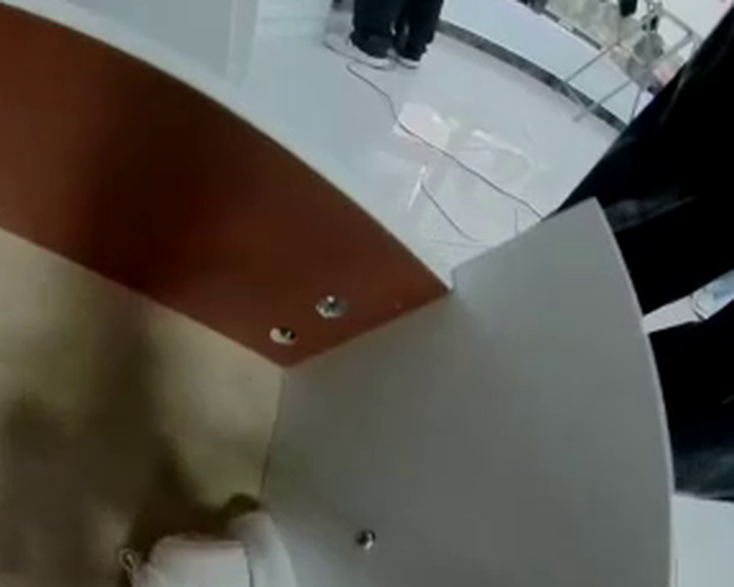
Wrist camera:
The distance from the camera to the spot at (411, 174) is 998 mm.
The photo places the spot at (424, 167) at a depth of 1005 mm.
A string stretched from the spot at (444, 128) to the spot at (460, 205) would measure 172 mm.
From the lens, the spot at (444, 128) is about 965 mm away.
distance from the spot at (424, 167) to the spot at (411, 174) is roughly 37 mm
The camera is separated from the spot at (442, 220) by 940 mm.
